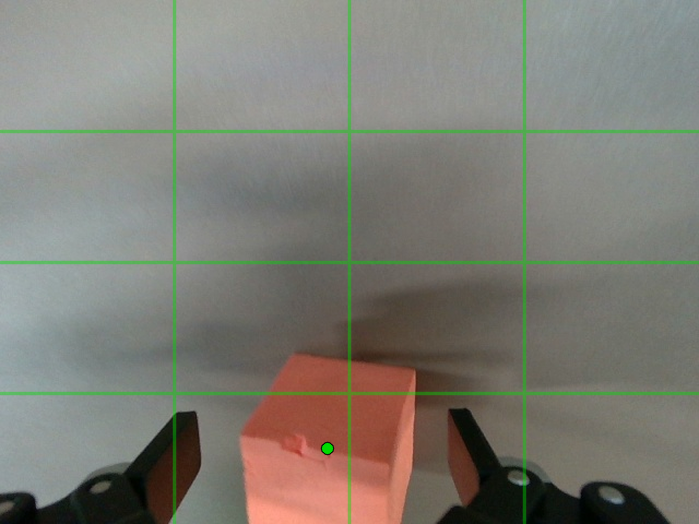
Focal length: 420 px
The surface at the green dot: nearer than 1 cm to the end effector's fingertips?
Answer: no
